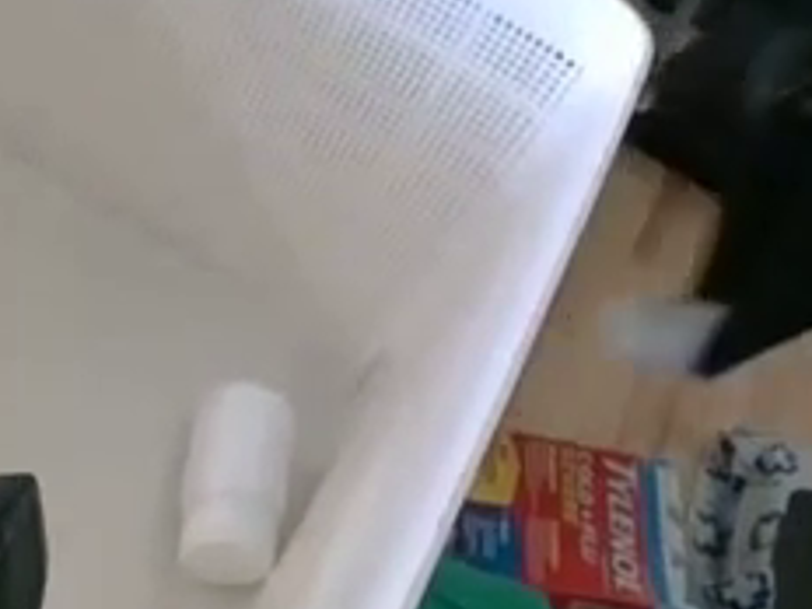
### Can I get the width of the small white bottle? A rough figure will do.
4 cm

### Estimate the actual length of the small white bottle. A rough figure will do.
8 cm

